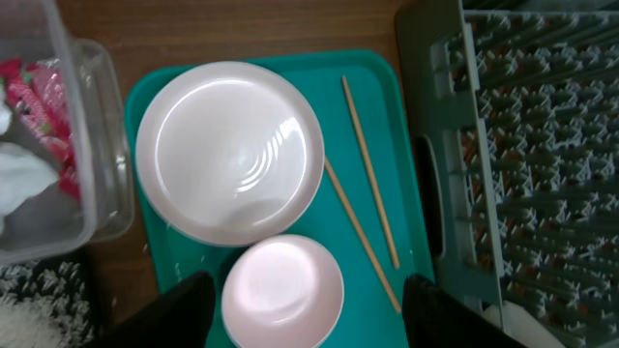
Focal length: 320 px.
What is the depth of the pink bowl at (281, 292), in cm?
31.5
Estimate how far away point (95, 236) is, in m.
0.291
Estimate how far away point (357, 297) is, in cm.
37.4
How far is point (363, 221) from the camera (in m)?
0.379
